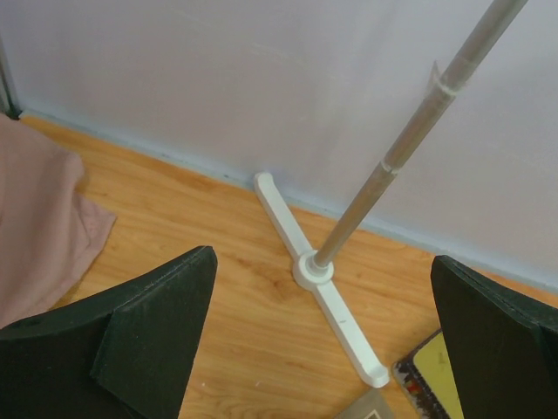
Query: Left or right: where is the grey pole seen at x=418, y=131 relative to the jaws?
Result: Right, no doubt.
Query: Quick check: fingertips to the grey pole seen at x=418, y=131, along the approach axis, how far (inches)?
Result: 7.9 in more.
